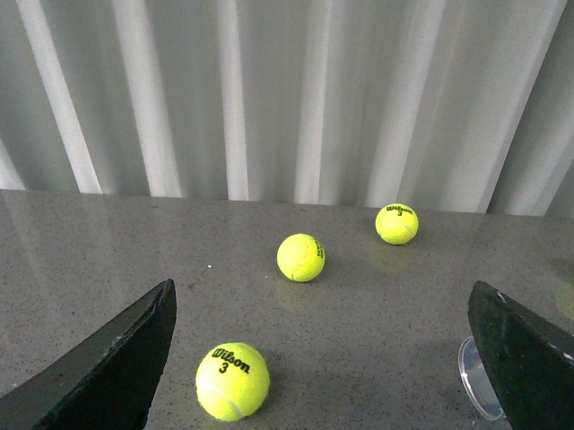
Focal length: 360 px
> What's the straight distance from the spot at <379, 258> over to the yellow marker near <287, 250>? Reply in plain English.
This photo doesn't show any yellow marker.
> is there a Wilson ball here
Yes.
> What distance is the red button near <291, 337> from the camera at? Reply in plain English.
I can't answer that: there isn't a red button in the photo.
